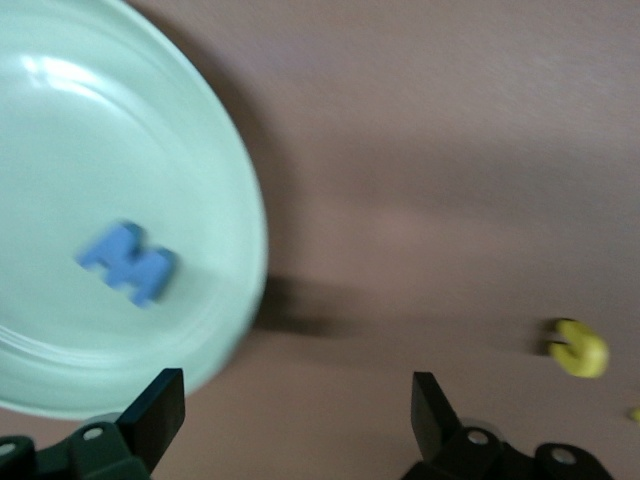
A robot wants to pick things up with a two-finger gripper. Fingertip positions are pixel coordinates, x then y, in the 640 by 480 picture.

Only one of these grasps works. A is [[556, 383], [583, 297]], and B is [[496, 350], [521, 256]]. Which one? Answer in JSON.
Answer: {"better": "A", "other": "misses"}

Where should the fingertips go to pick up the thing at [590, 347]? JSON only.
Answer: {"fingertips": [[528, 341], [612, 341]]}

